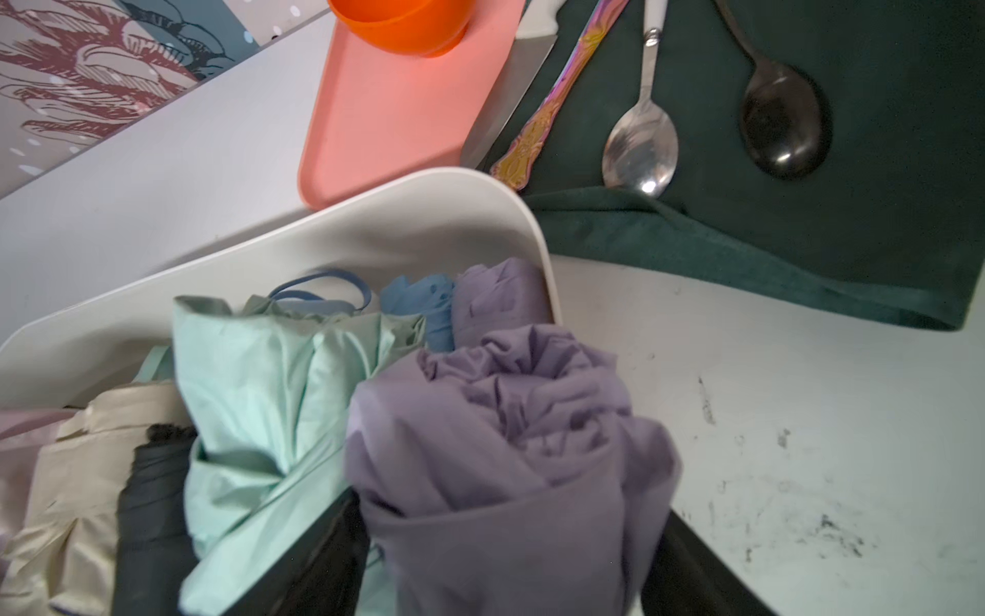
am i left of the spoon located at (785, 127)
yep
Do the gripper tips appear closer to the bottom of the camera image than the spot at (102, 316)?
yep
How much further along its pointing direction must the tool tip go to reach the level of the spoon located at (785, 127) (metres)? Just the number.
0.129
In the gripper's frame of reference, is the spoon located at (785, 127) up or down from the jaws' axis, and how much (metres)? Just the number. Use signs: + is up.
0.085
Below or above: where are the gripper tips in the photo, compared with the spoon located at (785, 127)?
below
